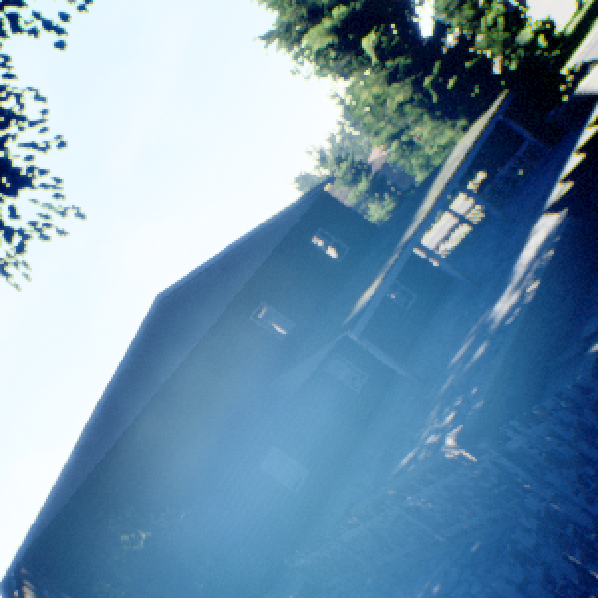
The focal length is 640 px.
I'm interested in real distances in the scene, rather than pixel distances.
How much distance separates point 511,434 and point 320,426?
1561cm

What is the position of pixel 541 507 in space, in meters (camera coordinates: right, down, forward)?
(2.30, 2.01, 6.13)

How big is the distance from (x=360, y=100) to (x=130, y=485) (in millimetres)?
20383

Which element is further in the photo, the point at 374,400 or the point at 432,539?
the point at 374,400

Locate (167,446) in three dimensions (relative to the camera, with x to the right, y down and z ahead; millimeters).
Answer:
(-4427, 4964, 20645)

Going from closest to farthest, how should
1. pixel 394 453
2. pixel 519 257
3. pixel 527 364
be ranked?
pixel 527 364 → pixel 394 453 → pixel 519 257

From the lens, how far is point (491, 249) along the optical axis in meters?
26.2

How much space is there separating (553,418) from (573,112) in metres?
24.0

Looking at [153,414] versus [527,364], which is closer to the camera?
[527,364]

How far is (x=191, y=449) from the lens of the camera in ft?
68.5

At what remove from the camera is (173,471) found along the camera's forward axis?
2019 centimetres

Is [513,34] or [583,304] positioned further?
[513,34]

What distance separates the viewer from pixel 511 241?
2365 cm

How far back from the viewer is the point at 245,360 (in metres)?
23.7

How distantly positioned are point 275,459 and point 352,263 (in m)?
10.2

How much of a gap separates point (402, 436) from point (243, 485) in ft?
19.5

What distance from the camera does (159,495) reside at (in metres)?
19.6

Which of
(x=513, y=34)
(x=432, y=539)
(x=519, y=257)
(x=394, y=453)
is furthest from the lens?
(x=513, y=34)

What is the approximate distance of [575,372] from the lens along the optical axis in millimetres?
13200

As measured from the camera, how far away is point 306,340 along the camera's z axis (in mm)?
23605

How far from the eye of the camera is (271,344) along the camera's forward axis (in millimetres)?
24469

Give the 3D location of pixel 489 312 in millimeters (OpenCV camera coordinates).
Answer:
(5340, 545, 19151)

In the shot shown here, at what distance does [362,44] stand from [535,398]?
65.0 feet
